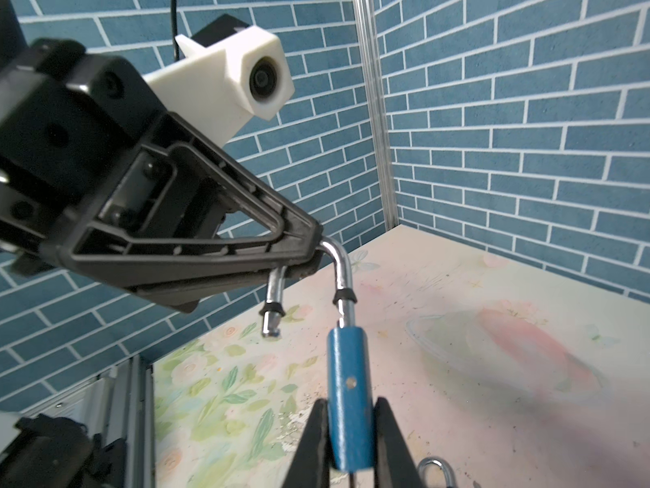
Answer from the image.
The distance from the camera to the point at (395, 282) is 598 mm.
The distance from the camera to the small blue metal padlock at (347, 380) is 77 mm.
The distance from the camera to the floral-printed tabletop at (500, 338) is 412 mm.
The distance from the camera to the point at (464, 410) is 337 mm.
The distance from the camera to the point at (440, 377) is 383 mm.
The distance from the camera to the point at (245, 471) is 352 mm.
